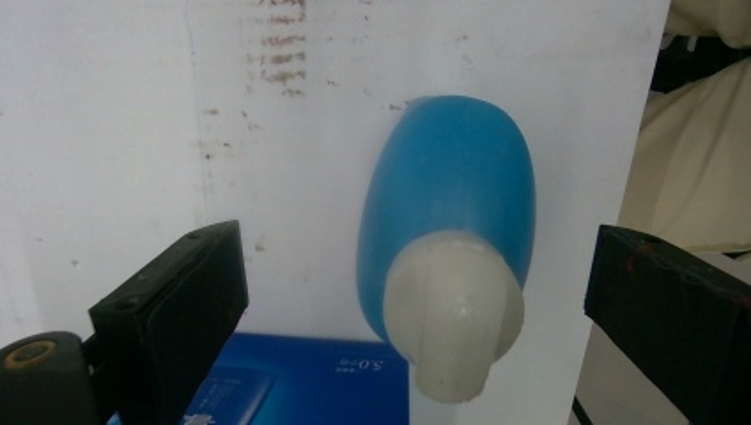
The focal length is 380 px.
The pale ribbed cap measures 32 mm across.
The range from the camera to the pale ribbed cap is 88 mm.
